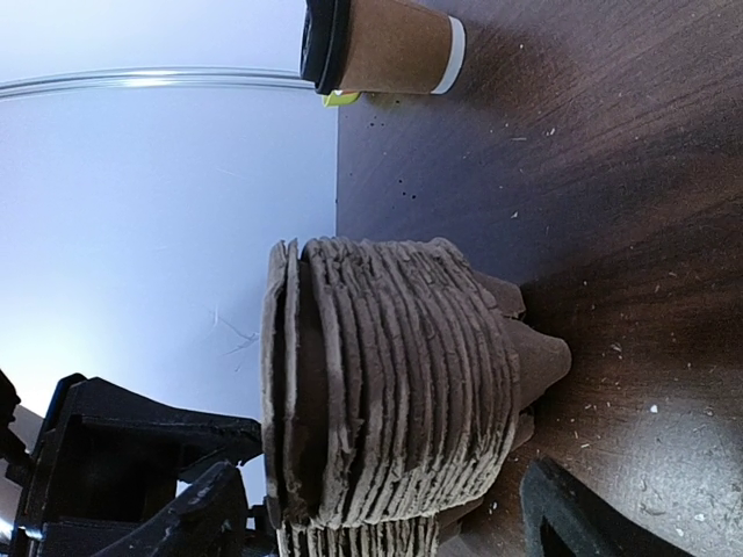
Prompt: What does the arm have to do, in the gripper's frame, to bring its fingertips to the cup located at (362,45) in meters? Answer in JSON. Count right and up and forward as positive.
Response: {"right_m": -0.010, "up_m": 0.132, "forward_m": 0.188}

